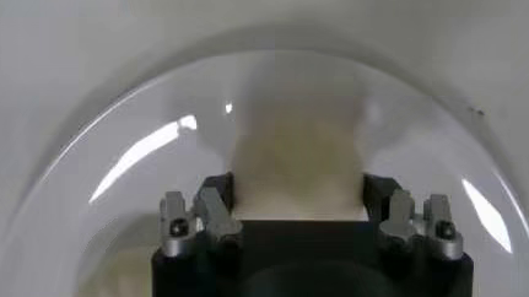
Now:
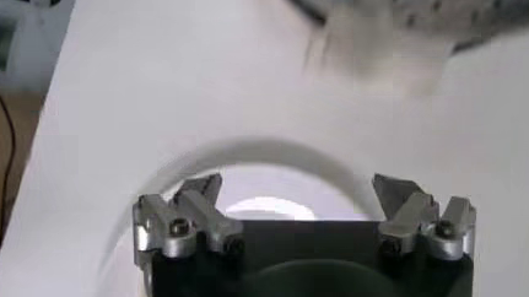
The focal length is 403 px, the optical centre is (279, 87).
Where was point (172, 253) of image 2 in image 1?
on the gripper
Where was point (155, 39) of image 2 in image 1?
out of view
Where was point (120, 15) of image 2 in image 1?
out of view
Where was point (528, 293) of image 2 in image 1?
out of view
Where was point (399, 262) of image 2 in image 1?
on the gripper
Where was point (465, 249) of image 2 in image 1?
on the gripper
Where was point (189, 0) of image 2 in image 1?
out of view
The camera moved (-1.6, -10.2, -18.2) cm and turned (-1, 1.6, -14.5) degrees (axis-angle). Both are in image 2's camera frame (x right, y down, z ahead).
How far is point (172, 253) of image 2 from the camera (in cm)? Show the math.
In image 1: it moves with the camera, so can't triangulate
Depth by eye: about 14.2 cm
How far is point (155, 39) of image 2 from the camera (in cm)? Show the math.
In image 1: out of view, so can't triangulate
Depth by eye: about 43.6 cm
